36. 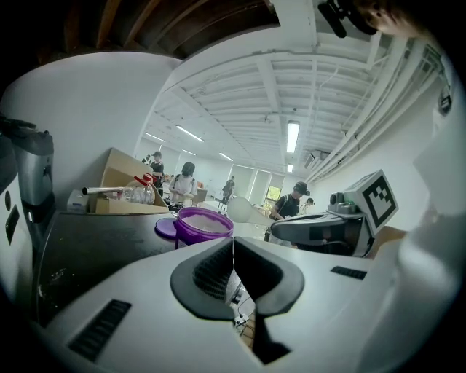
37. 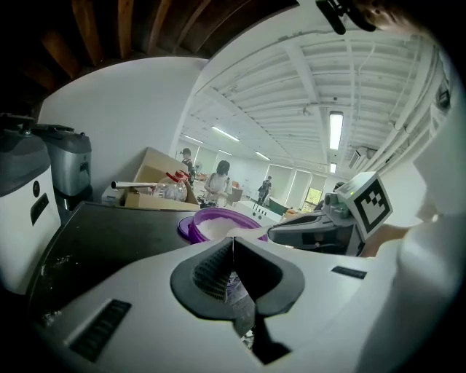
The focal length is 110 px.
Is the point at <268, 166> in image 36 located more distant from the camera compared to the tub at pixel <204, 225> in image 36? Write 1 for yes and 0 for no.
1
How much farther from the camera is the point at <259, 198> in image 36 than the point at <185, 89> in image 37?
3.42 m.
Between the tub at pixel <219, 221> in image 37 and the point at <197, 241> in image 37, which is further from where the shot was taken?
The tub at pixel <219, 221> in image 37.
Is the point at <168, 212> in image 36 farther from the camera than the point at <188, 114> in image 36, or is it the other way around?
The point at <188, 114> in image 36.
